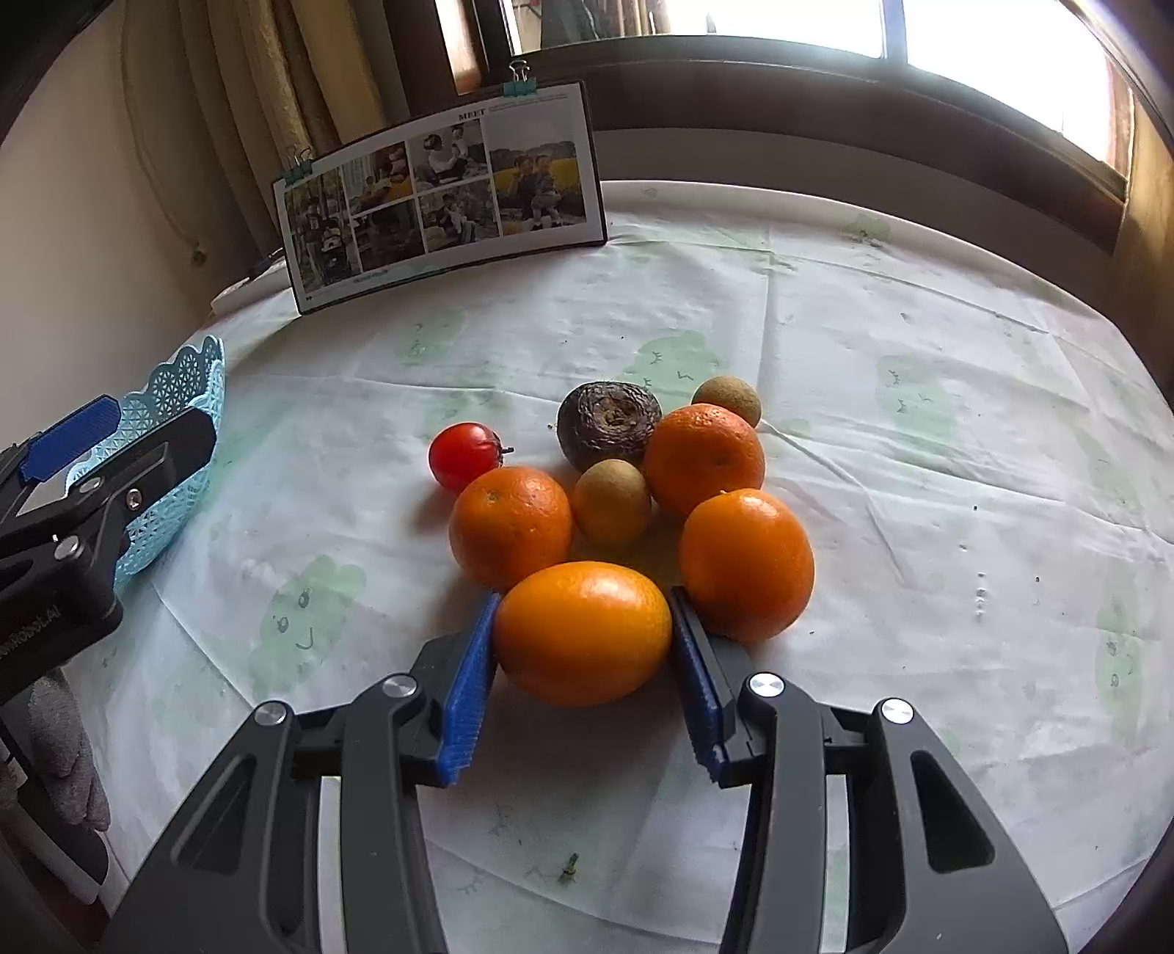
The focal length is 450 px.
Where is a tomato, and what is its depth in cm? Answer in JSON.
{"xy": [462, 452], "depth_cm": 16.2}
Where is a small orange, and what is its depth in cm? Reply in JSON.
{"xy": [748, 564], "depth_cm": 10.3}
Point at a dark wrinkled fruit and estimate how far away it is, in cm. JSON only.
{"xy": [605, 419], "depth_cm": 16.0}
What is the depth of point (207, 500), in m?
0.202
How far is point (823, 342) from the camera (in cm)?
20.4
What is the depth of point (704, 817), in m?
0.092
